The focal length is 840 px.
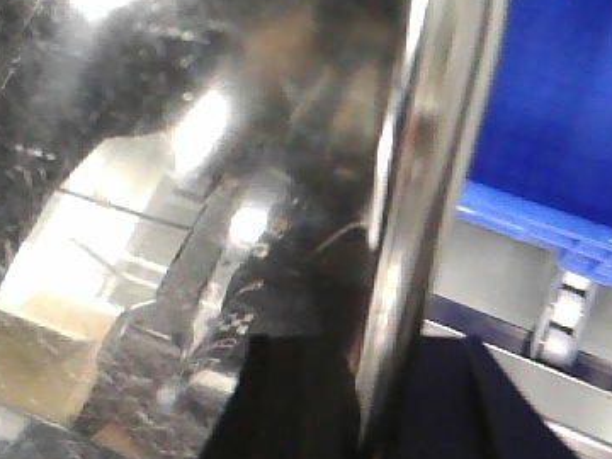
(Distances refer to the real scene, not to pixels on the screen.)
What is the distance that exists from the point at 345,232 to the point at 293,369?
0.042 m

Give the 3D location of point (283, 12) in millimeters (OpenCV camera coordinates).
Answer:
(-4, -39, 149)

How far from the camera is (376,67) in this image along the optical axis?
0.142 m

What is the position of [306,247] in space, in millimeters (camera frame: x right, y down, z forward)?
(0, 3, 150)

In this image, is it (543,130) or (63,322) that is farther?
(543,130)

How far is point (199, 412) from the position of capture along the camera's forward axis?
0.213 m

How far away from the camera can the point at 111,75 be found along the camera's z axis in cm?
16.5

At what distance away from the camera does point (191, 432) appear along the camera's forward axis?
9.15 inches

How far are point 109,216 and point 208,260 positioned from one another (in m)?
0.028

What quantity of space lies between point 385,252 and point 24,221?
3.38 inches

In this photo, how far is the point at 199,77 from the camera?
0.512ft

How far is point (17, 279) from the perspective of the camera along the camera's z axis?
0.191 metres

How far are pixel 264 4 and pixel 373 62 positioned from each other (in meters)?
0.024

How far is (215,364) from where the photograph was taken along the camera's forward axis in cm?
17.3

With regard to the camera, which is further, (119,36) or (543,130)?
(543,130)

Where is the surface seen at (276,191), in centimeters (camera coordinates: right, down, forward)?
(-0.5, -0.7, 15.2)

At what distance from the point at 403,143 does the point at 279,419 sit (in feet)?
0.189

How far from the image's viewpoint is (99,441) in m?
0.267

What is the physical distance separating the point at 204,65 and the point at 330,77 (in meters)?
0.025

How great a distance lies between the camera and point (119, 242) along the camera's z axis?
0.176 meters

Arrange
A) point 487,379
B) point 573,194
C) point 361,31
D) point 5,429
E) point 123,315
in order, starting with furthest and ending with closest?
point 573,194 → point 5,429 → point 123,315 → point 361,31 → point 487,379

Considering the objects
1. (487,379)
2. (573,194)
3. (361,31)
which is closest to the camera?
(487,379)
